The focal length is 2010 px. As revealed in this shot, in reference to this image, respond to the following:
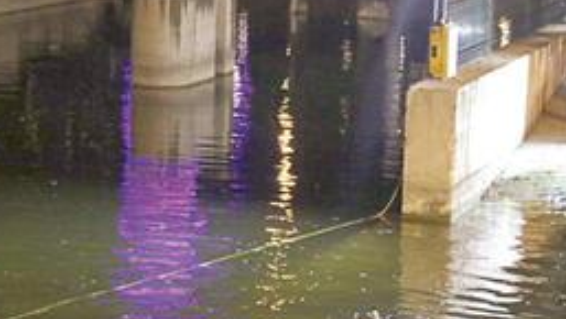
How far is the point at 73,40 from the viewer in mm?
32833

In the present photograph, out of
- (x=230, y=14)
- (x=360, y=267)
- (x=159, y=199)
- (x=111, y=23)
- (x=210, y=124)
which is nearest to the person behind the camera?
(x=360, y=267)

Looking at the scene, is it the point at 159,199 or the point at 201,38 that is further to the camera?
the point at 201,38

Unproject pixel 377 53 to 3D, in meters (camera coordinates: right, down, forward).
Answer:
(1.51, -1.69, 32.11)

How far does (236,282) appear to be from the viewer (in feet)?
50.7

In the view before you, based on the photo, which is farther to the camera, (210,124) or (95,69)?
(95,69)

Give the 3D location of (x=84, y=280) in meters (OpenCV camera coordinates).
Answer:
(-1.52, 0.93, 15.50)

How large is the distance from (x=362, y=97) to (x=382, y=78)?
2.25 meters

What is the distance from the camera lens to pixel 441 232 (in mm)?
17772

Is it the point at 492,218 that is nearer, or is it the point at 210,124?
the point at 492,218

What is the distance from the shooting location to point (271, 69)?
30.1 meters

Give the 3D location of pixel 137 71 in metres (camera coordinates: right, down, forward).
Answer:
(-1.97, -1.20, 27.47)

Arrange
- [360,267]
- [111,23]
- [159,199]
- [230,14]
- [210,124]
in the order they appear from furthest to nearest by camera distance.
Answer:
[111,23] > [230,14] > [210,124] > [159,199] > [360,267]

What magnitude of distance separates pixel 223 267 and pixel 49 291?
1.54 metres

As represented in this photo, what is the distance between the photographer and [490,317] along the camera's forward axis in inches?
568

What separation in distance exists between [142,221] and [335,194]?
8.24 feet

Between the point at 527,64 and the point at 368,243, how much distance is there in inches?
225

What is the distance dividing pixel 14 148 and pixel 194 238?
5.51 meters

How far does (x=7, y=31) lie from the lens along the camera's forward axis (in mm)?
33484

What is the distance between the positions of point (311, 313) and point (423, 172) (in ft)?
13.2

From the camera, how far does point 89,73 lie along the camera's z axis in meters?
28.8

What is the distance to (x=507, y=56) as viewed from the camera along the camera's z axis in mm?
22033

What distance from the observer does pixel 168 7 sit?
88.9ft
